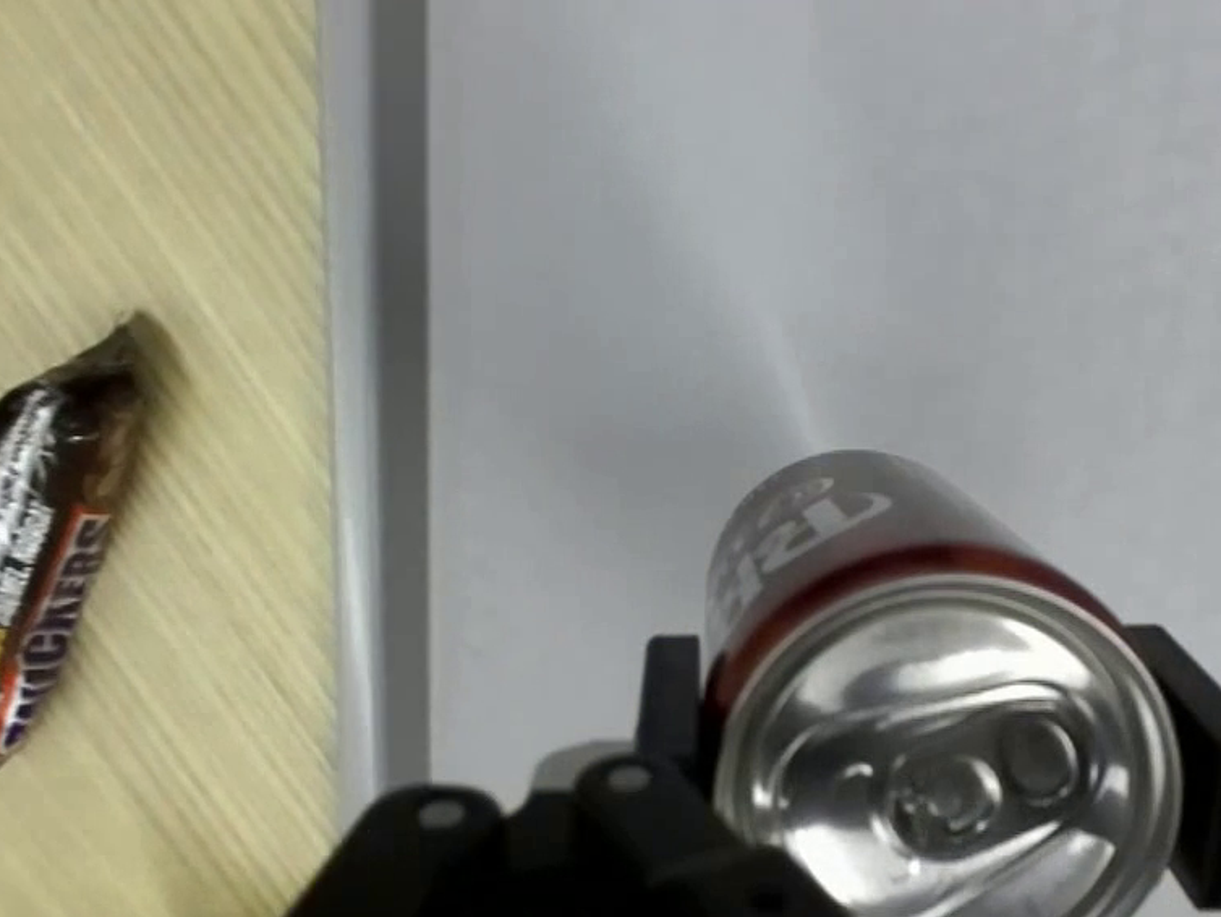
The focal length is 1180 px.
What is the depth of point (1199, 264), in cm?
27.9
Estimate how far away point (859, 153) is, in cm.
27.1
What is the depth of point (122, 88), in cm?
26.8
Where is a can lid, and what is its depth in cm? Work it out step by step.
Position in the image: (948, 742)
Opposite edges: (794, 631), (1143, 897)
Apparent span = √((1143 − 794)² + (897 − 631)²) = 439 px
Physical span ≈ 5.2 cm
Distance from the camera = focal length × physical span ÷ apparent span = 1180 × 5.2 ÷ 439 = 14.0 cm
